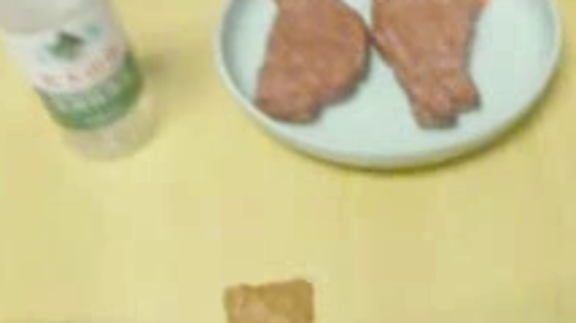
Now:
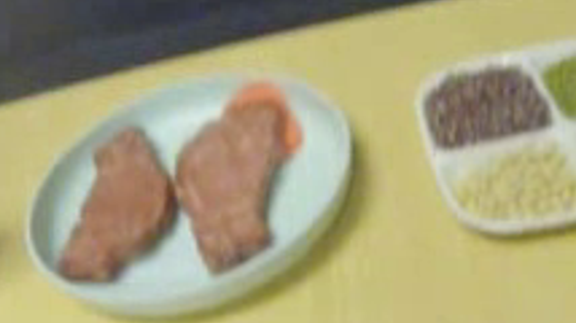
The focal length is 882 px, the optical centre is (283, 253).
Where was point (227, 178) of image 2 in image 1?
[428, 31]
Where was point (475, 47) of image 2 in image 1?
out of view
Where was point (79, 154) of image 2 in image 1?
out of view
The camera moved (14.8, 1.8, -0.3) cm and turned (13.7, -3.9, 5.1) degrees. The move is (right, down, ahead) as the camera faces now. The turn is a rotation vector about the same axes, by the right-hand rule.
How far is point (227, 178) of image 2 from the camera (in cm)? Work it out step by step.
Match in image 1: (428, 31)
Lens distortion: too large to triangulate
Depth ≈ 52.7 cm
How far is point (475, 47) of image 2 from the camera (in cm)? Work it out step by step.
Match in image 1: out of view, so can't triangulate
Depth ≈ 61.9 cm
